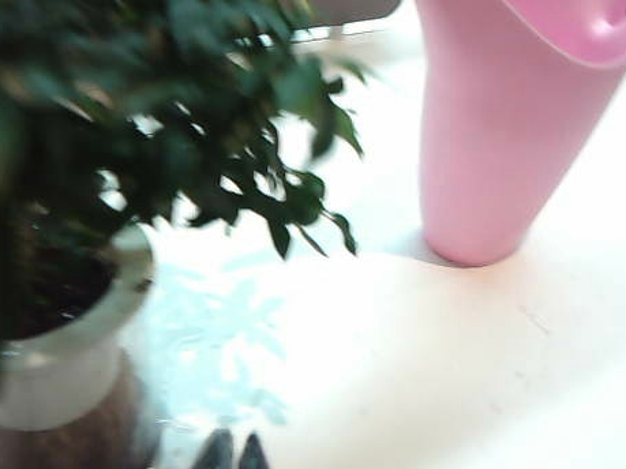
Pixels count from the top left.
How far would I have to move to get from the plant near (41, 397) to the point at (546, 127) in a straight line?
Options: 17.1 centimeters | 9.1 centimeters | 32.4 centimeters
32.4 centimeters
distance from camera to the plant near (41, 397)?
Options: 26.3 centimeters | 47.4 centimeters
26.3 centimeters
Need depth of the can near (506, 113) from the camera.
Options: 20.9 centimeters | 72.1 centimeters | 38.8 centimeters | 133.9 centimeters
38.8 centimeters
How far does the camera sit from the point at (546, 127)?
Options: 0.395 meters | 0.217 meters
0.395 meters
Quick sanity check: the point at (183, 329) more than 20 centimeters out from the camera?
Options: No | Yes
Yes
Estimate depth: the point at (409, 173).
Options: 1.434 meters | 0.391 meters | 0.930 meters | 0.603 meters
0.603 meters
